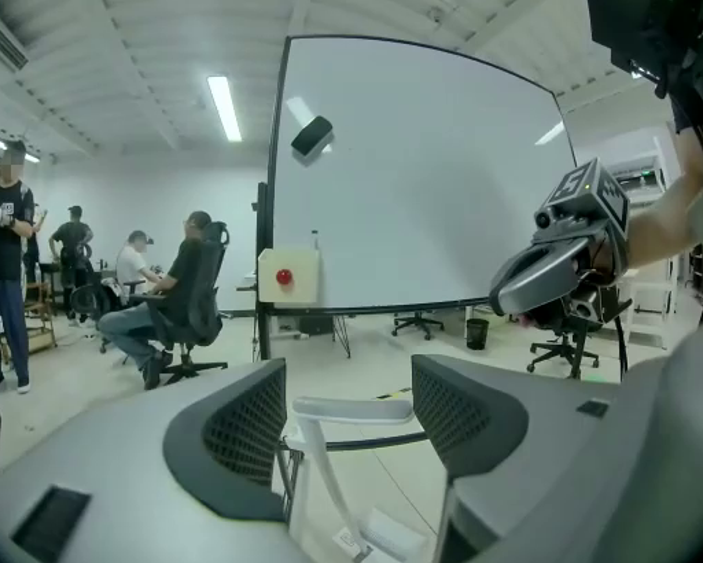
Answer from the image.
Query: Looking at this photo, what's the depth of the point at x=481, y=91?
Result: 473 millimetres
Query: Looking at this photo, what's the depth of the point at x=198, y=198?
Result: 2574 millimetres
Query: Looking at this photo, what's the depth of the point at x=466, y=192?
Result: 507 millimetres
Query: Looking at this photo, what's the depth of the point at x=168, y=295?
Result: 1053 millimetres
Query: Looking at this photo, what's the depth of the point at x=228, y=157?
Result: 2635 millimetres
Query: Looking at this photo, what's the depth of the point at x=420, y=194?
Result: 496 millimetres
